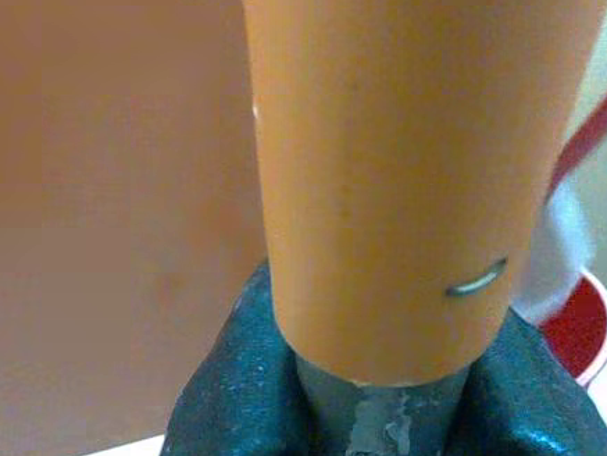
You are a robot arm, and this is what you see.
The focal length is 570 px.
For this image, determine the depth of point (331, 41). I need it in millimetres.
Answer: Point (331, 41) sits about 47 millimetres away.
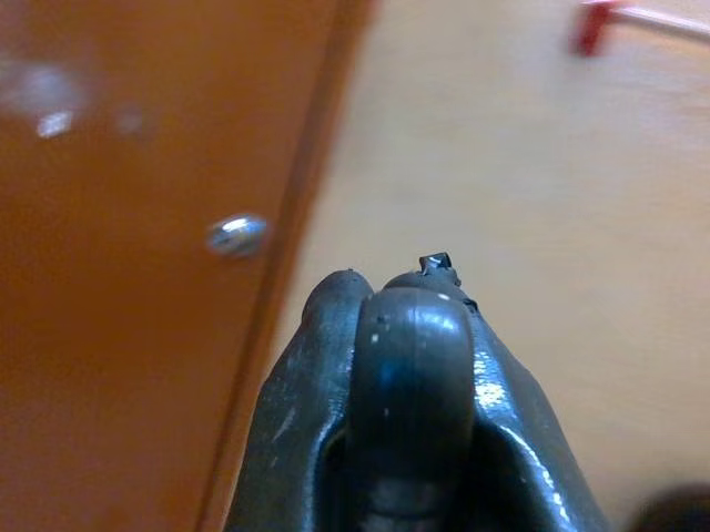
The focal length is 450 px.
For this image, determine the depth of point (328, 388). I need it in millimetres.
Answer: Point (328, 388) sits about 62 millimetres away.
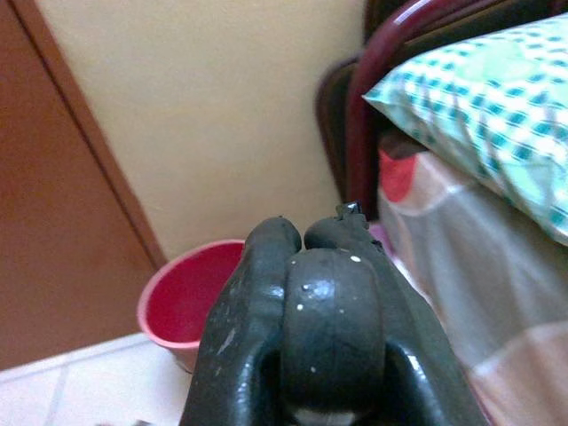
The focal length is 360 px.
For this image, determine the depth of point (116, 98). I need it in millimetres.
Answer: Point (116, 98) sits about 653 millimetres away.
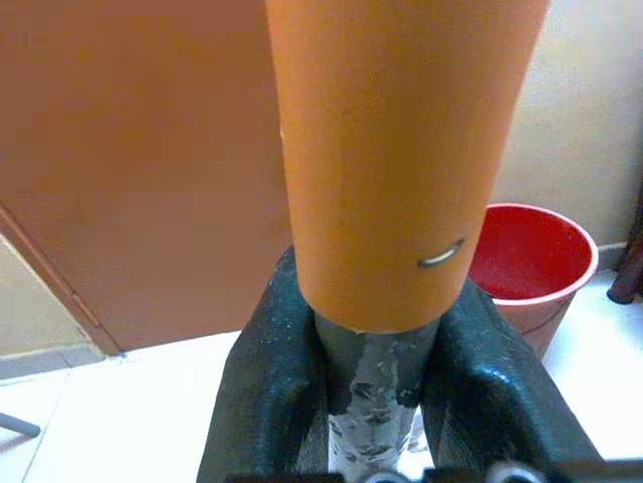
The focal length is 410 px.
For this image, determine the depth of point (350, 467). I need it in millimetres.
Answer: Point (350, 467) sits about 91 millimetres away.
